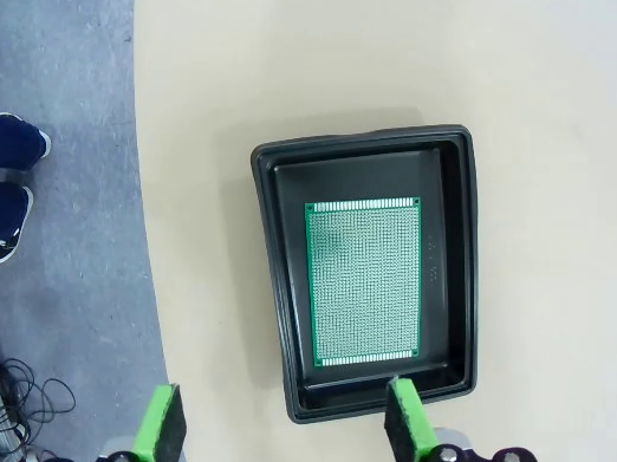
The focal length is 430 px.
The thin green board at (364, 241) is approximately 8 centimeters in width.
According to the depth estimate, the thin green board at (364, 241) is 28 centimeters from the camera.
